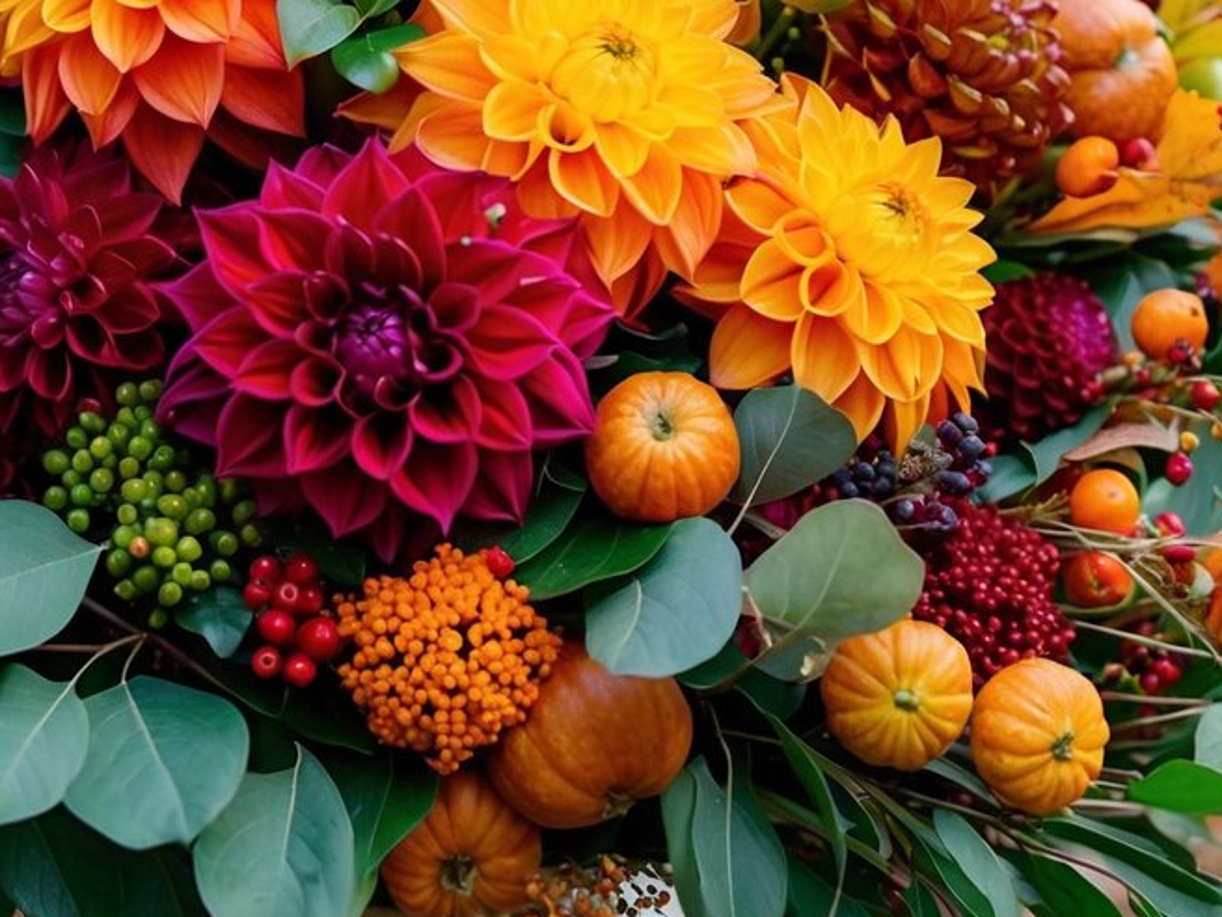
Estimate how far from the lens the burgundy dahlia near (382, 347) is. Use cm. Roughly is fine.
72cm
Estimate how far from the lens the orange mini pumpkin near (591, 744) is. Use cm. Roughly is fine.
72cm
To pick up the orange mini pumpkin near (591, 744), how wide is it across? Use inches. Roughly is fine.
2in
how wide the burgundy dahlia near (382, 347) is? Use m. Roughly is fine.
0.11m
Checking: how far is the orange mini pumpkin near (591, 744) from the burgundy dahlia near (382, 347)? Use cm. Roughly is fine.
12cm
